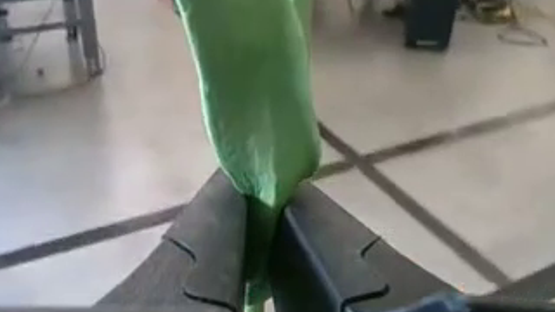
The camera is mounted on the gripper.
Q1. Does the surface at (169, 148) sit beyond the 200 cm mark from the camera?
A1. Yes.

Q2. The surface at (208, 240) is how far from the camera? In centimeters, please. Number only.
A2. 7

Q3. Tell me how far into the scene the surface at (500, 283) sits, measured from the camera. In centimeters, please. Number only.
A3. 189

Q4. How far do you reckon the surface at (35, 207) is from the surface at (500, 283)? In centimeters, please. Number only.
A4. 165

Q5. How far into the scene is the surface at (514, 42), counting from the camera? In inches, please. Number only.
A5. 142

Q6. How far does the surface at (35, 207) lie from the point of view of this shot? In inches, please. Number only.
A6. 83

